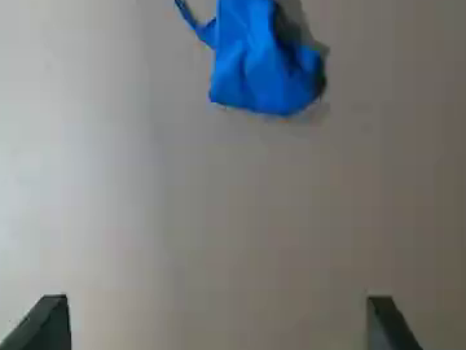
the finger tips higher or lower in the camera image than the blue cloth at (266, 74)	lower
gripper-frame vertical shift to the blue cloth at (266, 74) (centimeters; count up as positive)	6.4
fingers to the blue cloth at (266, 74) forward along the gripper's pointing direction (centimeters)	40.5
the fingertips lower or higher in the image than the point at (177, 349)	higher
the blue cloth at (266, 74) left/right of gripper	right
